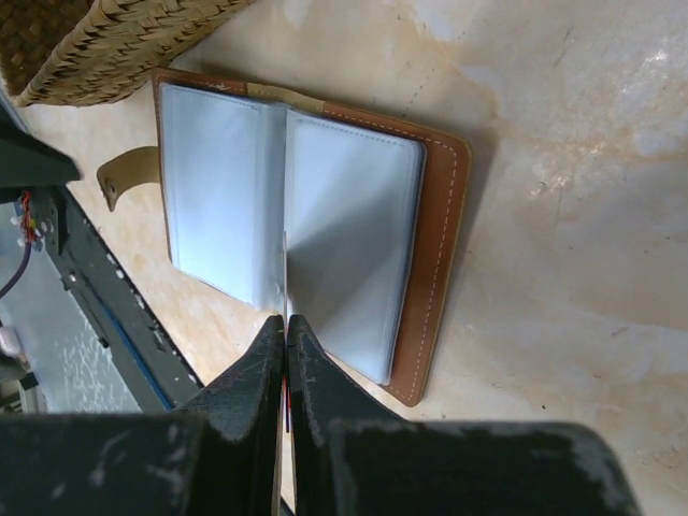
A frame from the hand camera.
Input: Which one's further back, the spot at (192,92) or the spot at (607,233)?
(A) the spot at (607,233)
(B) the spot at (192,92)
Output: (B) the spot at (192,92)
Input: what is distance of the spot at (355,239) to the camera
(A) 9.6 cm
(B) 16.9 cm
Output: (B) 16.9 cm
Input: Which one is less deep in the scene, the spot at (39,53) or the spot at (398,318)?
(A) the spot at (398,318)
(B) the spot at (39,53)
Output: (A) the spot at (398,318)
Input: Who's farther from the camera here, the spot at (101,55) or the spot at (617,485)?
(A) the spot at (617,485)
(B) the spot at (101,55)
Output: (B) the spot at (101,55)
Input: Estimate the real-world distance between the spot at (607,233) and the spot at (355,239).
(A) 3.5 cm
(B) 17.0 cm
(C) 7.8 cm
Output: (C) 7.8 cm
